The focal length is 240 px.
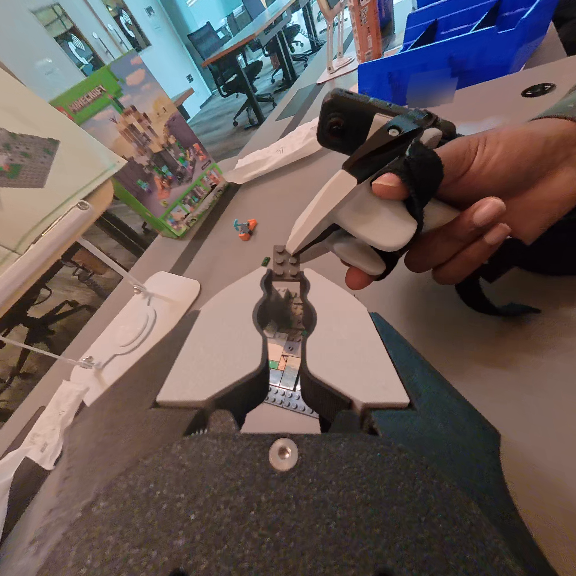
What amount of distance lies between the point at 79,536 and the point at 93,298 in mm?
2678

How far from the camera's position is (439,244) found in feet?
0.518

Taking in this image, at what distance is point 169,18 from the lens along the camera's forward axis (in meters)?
4.576

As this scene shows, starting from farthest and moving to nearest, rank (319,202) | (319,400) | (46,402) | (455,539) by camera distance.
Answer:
(46,402)
(319,202)
(319,400)
(455,539)

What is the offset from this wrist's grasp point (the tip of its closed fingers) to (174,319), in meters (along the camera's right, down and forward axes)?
(-0.173, 0.058, 0.228)

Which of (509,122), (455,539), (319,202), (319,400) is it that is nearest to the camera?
(455,539)

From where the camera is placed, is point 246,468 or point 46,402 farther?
point 46,402

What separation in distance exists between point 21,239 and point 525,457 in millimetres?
489

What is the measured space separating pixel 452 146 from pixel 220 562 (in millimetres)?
197

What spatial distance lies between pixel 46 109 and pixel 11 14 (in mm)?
5198

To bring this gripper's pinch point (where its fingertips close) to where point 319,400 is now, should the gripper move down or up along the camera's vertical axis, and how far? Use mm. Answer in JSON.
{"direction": "down", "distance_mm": 42}

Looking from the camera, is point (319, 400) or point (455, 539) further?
point (319, 400)

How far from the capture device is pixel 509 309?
0.649ft

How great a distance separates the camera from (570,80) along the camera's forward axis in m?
0.323

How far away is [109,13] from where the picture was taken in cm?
381.3

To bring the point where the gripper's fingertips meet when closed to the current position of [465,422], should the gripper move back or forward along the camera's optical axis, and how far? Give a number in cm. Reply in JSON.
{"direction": "back", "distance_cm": 8.4}

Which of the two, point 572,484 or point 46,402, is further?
point 46,402

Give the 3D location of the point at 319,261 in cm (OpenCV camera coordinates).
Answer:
(4.2, -3.5, 32.4)

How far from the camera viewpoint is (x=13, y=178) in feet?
0.894

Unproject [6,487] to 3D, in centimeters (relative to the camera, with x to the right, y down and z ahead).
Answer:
(-32.6, 23.2, 28.0)

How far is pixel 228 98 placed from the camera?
469.7cm

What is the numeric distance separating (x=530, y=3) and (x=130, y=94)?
754 millimetres

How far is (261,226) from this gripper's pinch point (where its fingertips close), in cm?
30.8

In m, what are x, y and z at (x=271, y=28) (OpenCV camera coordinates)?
(-0.177, -2.815, 2.617)

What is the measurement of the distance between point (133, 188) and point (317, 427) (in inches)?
19.72

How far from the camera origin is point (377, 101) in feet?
0.666

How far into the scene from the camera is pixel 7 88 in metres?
0.297
